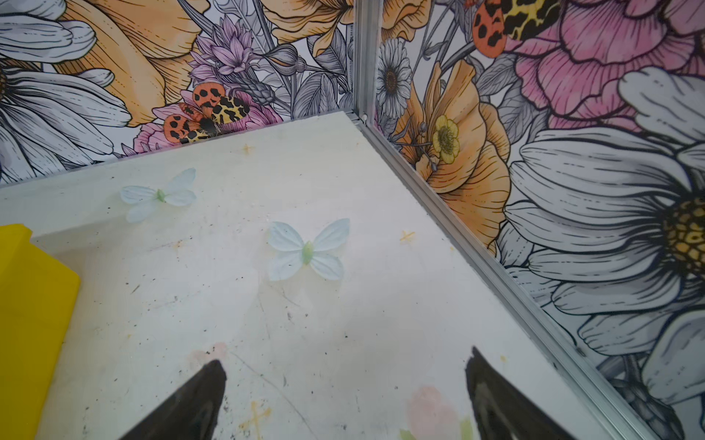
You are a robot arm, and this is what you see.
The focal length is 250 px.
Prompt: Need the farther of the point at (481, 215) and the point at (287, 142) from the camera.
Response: the point at (287, 142)

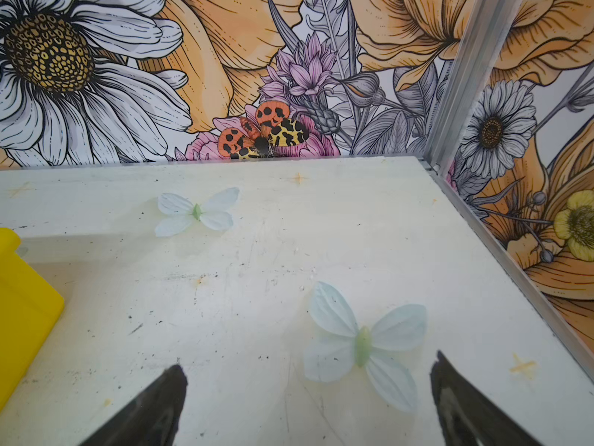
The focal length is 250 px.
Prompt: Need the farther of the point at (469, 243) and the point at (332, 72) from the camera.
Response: the point at (332, 72)

